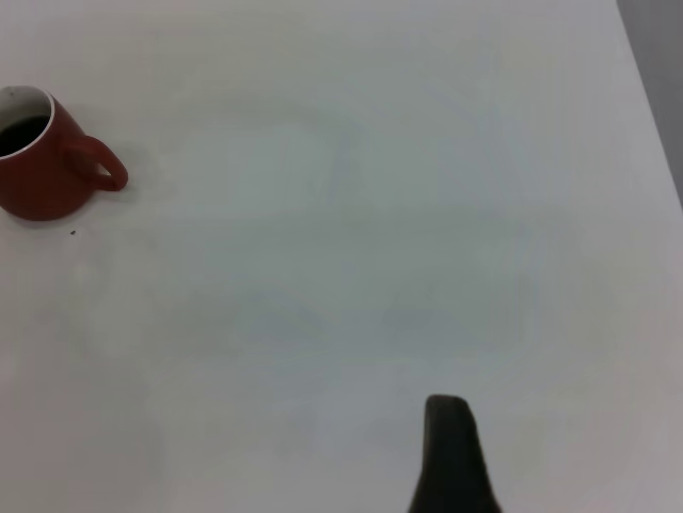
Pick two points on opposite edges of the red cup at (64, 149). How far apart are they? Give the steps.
True size ≈ 9.2 cm
Opposite edges: (64, 109), (64, 216)
Apparent size = 216 − 109 = 107 px
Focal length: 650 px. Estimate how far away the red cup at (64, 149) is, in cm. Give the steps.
Distance = focal length × true size ÷ apparent size = 650 × 9.2 ÷ 107 = 55.9 cm
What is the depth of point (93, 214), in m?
0.574
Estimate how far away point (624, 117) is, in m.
0.602
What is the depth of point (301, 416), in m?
0.479
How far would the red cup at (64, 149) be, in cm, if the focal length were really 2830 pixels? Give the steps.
Distance = focal length × true size ÷ apparent size = 2830 × 9.2 ÷ 107 = 243.3 cm
